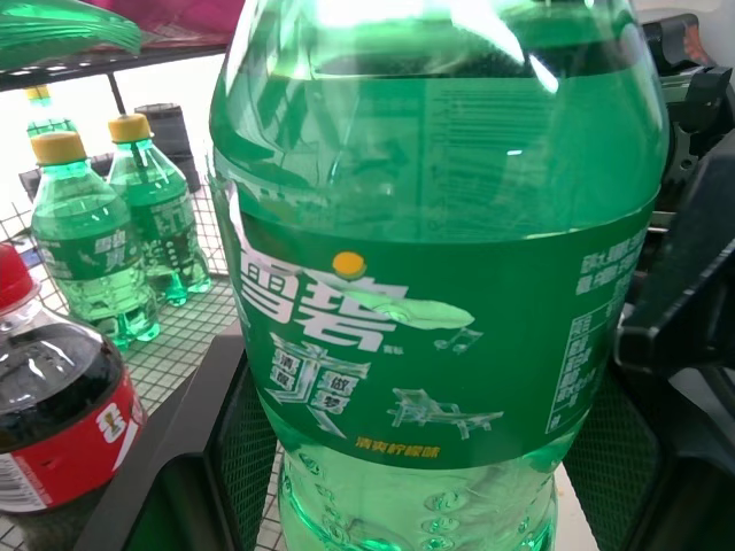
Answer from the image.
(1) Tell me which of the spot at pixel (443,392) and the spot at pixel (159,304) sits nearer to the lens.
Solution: the spot at pixel (443,392)
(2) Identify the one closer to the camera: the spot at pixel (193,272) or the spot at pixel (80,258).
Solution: the spot at pixel (80,258)
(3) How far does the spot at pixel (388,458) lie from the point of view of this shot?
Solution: 60 mm
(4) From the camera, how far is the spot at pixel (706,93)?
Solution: 98 mm
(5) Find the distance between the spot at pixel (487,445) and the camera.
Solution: 60 mm
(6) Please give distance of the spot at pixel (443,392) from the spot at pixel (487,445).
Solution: 12 mm
